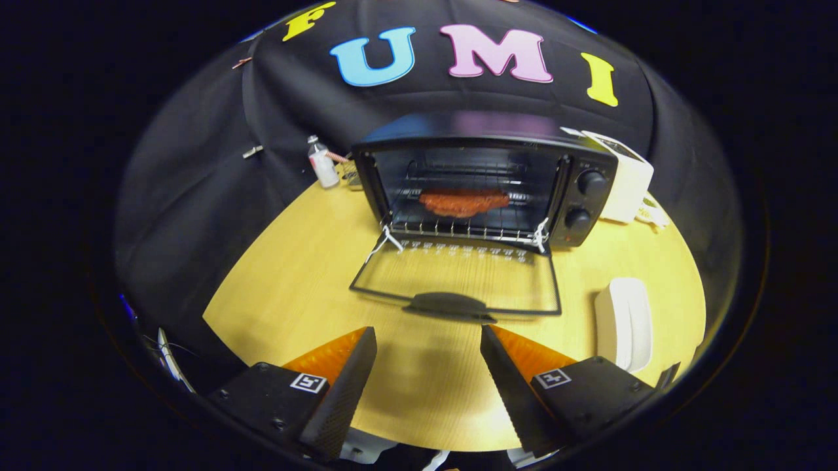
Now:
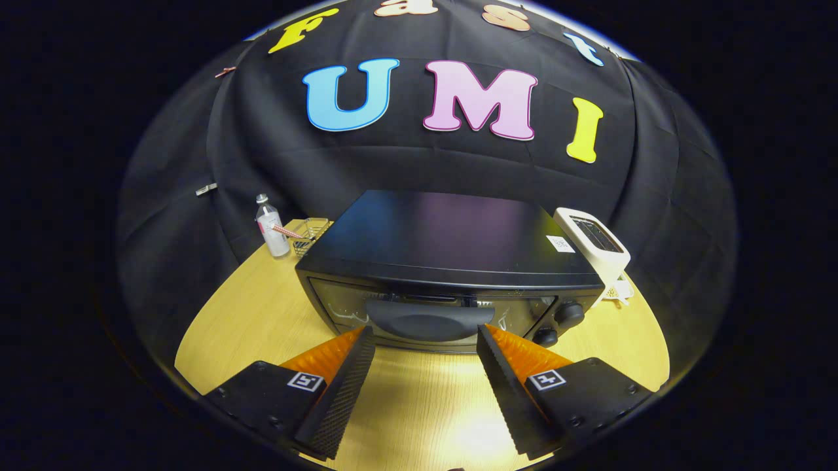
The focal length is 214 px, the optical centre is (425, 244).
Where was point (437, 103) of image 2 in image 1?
[458, 56]
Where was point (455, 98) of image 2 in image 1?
[473, 52]
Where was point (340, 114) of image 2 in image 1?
[373, 72]
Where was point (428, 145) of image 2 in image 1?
[458, 89]
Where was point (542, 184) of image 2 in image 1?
[572, 120]
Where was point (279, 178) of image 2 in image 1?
[323, 130]
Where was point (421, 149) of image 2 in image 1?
[452, 92]
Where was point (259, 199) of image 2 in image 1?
[310, 139]
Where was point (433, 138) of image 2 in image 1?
[461, 83]
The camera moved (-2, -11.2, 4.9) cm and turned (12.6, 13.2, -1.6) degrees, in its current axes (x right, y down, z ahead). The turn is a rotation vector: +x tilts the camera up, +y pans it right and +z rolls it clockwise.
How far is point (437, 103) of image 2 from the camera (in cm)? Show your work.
In image 1: (458, 56)
Lens distortion: too large to triangulate
Depth by eye ≈ 53.6 cm
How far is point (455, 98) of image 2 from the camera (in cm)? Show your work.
In image 1: (473, 52)
Lens distortion: too large to triangulate
Depth by eye ≈ 52.2 cm
